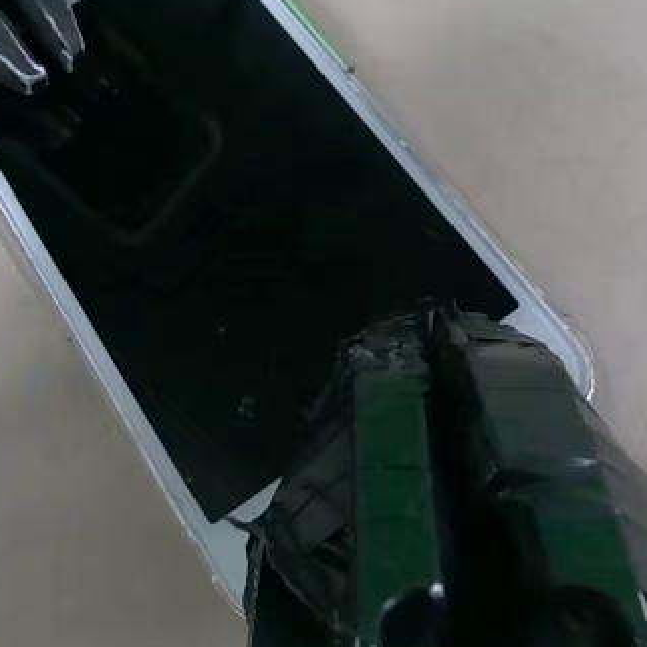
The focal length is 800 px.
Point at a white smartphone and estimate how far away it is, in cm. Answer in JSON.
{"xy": [216, 206], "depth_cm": 12.4}
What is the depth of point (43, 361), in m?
0.124
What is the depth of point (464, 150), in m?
0.130
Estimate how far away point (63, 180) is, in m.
0.128
